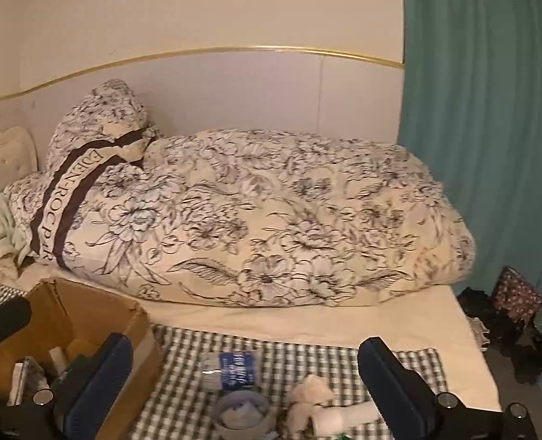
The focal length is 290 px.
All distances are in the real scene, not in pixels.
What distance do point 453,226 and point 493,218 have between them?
2.889 feet

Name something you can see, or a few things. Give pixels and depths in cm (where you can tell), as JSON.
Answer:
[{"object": "small water bottle", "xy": [230, 370]}, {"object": "brown cardboard box", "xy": [96, 311], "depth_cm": 38.3}, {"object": "white roll", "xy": [346, 415], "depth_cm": 32.1}]

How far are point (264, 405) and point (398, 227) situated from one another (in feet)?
1.515

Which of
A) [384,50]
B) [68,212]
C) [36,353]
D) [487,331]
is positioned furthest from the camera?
[487,331]

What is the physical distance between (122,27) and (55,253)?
1130mm

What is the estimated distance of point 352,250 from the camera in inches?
22.24

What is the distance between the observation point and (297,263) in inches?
21.53

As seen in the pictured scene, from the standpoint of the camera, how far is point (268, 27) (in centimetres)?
98.2

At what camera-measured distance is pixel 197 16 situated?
987 mm

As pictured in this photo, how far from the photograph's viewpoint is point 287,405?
37.0cm

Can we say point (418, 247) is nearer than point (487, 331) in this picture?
Yes

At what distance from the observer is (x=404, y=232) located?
60.4 cm

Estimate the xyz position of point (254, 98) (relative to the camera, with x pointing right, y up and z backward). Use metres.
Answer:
(-0.057, 0.497, -1.117)

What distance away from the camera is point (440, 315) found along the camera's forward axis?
541 millimetres

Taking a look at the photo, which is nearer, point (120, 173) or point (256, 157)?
point (120, 173)

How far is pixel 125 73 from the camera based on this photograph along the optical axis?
1116 mm

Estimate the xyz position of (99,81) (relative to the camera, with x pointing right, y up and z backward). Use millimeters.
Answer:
(-813, 713, -1139)

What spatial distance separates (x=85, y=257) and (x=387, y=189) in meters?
0.696
